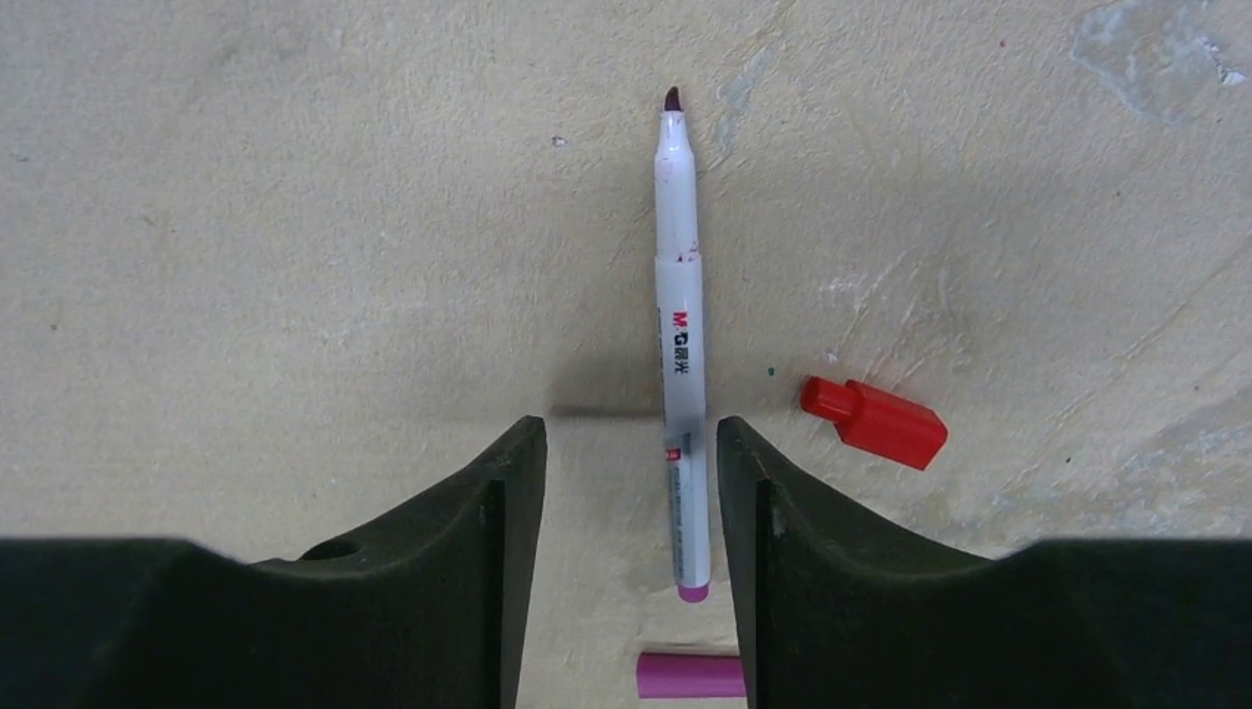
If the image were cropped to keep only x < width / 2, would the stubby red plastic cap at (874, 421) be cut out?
yes
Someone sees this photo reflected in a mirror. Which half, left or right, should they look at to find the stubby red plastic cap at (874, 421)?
left
